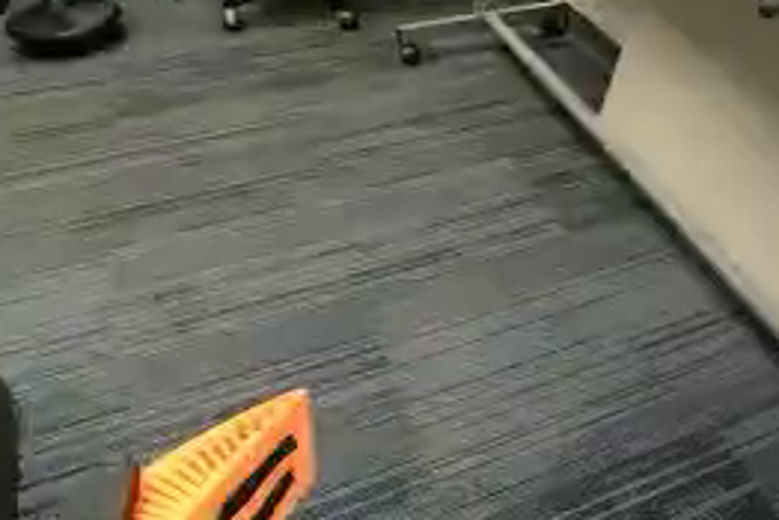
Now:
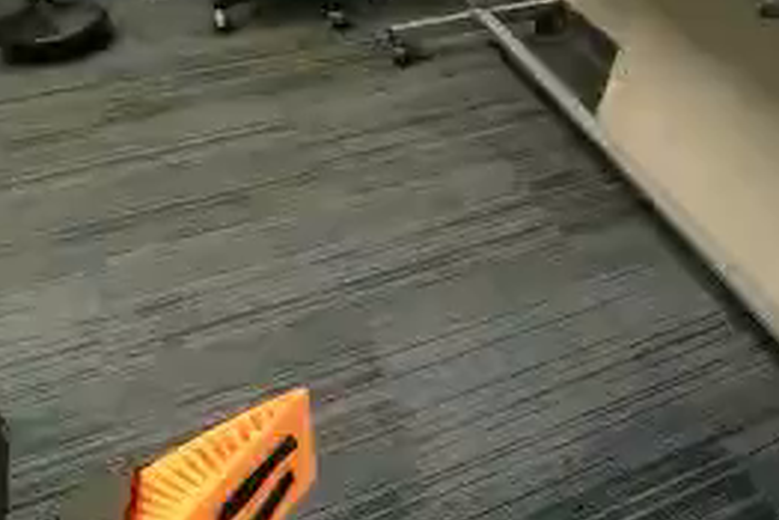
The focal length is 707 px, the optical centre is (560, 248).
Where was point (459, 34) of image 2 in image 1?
[465, 34]
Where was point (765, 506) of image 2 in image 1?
[759, 494]
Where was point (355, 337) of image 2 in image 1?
[361, 327]
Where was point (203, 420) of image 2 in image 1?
[211, 407]
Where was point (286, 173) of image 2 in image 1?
[295, 168]
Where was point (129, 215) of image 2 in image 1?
[141, 206]
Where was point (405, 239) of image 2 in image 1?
[411, 233]
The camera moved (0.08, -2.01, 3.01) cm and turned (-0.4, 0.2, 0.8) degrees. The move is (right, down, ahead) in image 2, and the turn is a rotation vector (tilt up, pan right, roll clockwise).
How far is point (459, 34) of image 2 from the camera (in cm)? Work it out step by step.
Same point in image 1: (465, 34)
Lens distortion: small
Without the rotation = (465, 34) rotated by (0.4, -0.2, -0.8) degrees = (459, 30)
Shift in y = 30 − 34 = -4 px, too small to triangulate
Estimated depth ≈ 231.4 cm
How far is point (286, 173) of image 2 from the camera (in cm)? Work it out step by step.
Same point in image 1: (295, 168)
Lens distortion: small
Without the rotation = (295, 168) rotated by (0.4, -0.2, -0.8) degrees = (291, 167)
Shift in y = 167 − 173 = -6 px, too small to triangulate
Estimated depth ≈ 171.5 cm
